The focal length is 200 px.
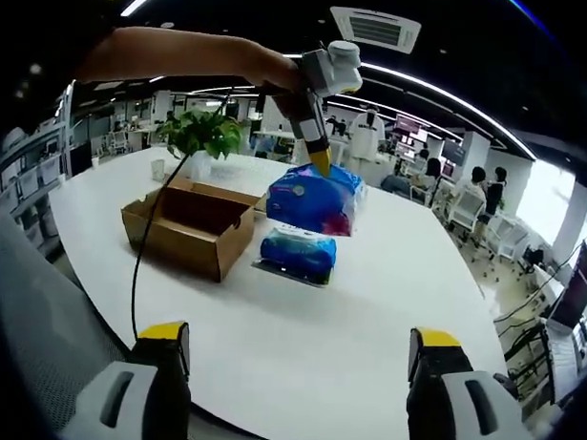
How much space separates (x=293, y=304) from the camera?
1.054 feet

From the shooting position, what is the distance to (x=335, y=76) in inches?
7.71

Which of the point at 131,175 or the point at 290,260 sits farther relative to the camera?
the point at 131,175

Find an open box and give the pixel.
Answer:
(189,228)

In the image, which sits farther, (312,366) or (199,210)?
(199,210)

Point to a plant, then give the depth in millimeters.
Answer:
(201, 133), 675 millimeters

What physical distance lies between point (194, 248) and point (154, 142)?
5955mm

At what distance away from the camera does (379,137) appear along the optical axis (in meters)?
2.516

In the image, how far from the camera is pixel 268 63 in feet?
0.630

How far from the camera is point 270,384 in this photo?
0.193 meters

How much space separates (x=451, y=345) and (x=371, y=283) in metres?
0.346

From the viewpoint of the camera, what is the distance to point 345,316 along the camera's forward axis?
31.1 cm

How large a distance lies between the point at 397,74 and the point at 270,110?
11.369 feet

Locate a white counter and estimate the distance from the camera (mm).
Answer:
(299, 343), 256 mm

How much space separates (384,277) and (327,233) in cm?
23.8

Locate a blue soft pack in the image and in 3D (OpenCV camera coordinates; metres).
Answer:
[313, 199], at (0.028, -0.028, 0.278)

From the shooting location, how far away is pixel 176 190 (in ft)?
1.510

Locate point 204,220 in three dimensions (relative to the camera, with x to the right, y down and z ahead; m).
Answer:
(-0.221, -0.003, 0.469)

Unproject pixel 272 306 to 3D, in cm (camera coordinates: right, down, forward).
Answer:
(-3.5, 14.3, 31.1)

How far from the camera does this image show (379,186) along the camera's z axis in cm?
298.0

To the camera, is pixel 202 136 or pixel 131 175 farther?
pixel 131 175
